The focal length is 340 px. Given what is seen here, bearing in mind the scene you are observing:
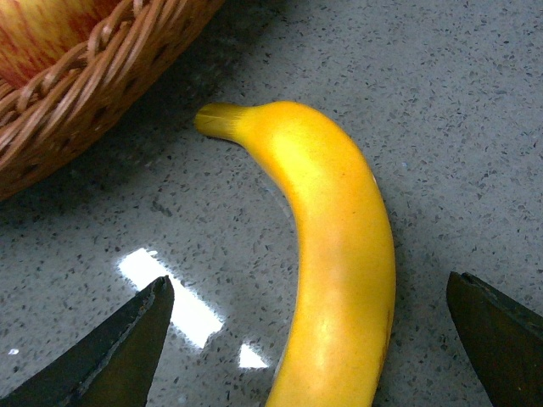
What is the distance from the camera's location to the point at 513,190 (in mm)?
152

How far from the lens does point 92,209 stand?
0.532 ft

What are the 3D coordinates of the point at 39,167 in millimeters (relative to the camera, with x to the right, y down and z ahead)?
(-87, -15, 125)

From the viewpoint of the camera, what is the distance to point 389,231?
124 millimetres

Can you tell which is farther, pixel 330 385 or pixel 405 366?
pixel 405 366

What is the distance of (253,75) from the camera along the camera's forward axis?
0.584ft

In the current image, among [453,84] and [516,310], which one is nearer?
[516,310]

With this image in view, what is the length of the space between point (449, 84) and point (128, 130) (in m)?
0.16

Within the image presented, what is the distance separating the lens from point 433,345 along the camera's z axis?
0.14 m

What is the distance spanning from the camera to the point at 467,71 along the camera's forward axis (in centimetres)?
17.0

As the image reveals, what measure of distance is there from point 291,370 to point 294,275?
42 mm

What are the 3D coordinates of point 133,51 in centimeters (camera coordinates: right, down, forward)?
(-4.6, -5.2, 11.2)

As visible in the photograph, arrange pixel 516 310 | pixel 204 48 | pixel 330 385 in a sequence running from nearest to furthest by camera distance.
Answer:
pixel 516 310 → pixel 330 385 → pixel 204 48

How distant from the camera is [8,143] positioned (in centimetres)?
10.2

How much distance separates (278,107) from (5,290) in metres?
0.15

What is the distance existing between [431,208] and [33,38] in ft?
0.56

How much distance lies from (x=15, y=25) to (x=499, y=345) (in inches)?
6.93

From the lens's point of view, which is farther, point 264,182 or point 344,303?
point 264,182

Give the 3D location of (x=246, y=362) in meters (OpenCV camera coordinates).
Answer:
(-0.011, 0.064, 0.140)

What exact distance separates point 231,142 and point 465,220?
11.4cm

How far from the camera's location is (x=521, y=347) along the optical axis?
0.240 ft

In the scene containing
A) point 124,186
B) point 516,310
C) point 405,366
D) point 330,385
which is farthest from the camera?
point 124,186

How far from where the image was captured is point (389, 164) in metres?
0.16
